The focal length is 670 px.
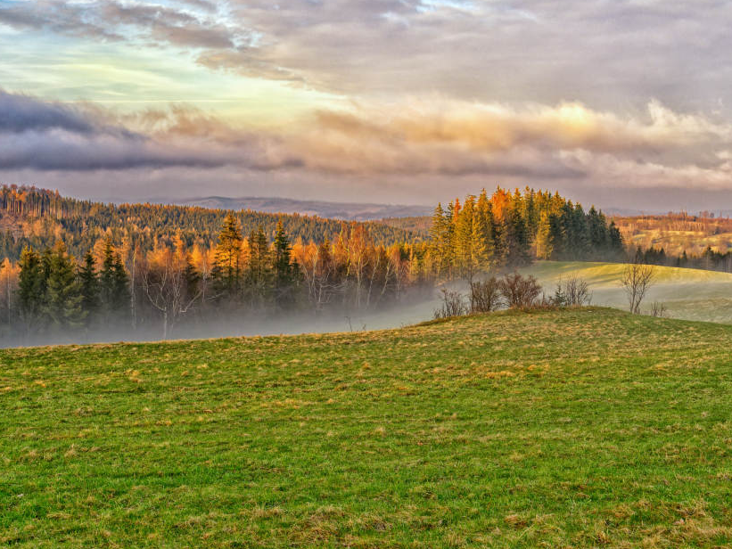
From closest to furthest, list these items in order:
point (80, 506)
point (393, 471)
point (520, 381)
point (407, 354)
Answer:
point (80, 506)
point (393, 471)
point (520, 381)
point (407, 354)

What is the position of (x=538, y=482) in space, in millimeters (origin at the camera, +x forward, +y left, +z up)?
(12956, -3445, -4161)

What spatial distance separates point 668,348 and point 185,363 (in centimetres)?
2370

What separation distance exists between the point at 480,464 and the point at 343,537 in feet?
16.5

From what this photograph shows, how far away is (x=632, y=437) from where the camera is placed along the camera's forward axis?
16.6 metres

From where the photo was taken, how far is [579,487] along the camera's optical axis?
498 inches

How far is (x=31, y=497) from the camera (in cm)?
1207

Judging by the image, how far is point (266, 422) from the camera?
61.8ft

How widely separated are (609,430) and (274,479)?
9.23m

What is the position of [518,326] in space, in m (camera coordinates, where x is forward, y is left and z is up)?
(44.78, -10.32, -3.62)

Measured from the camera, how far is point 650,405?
20391 mm

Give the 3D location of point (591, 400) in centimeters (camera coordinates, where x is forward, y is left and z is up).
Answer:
(2136, -734, -414)

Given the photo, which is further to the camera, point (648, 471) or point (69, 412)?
point (69, 412)

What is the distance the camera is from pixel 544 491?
12.4 metres

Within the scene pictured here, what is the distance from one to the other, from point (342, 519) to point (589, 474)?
5598 millimetres

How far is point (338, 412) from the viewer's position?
20171mm

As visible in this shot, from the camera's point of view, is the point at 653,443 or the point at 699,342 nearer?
the point at 653,443

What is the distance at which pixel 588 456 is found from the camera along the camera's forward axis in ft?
48.5

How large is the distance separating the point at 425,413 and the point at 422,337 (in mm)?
20679

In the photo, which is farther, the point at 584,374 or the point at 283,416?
the point at 584,374

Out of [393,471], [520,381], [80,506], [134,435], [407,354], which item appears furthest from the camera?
[407,354]

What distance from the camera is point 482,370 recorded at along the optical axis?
2806 cm

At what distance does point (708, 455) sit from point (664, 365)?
45.8 feet
